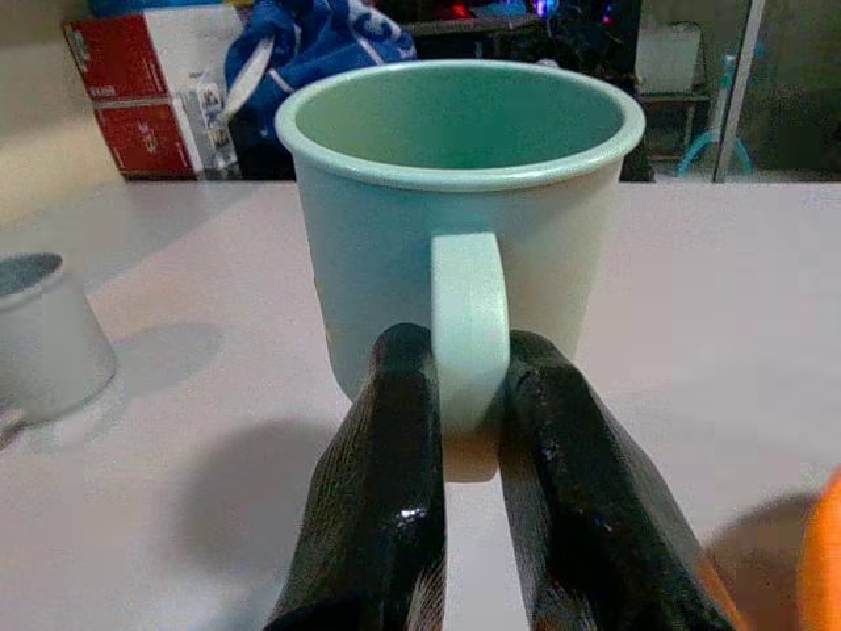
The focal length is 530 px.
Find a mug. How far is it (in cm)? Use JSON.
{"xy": [456, 180], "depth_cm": 9.3}
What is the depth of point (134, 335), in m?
0.37
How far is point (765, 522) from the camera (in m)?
0.20
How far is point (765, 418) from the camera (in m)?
0.25
